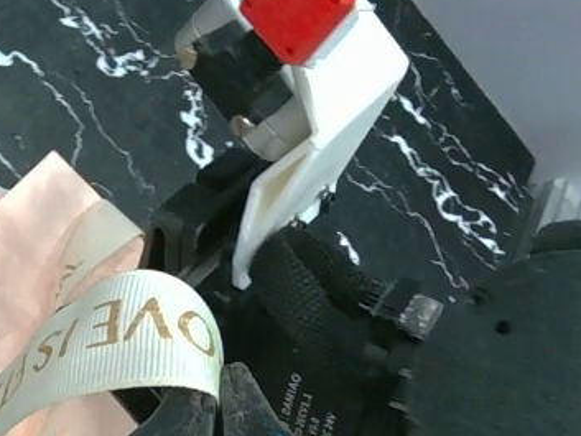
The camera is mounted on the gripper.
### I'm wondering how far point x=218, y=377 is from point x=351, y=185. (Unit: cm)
38.7 centimetres

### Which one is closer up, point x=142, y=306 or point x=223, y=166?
point x=142, y=306

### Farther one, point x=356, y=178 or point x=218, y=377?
point x=356, y=178

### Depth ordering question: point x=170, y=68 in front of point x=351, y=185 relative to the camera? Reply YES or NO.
YES

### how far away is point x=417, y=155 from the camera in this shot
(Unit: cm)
55.7 centimetres

